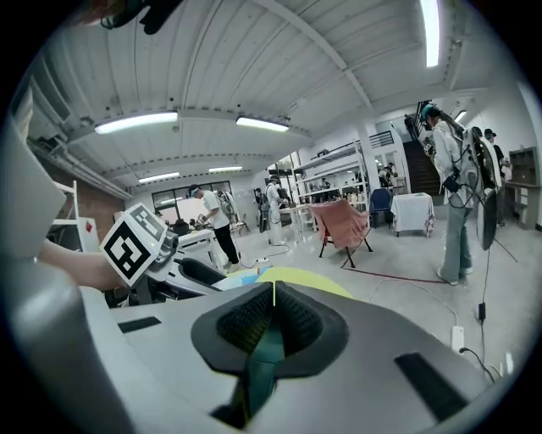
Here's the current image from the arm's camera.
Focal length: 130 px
From the viewpoint of this photo, the spot at pixel (x=378, y=249) is 1.7 m away.
From the viewpoint of this photo, the spot at pixel (x=232, y=111) is 2.1 m away.
From the viewpoint of this photo, the spot at pixel (x=306, y=225) is 4.5 m away.
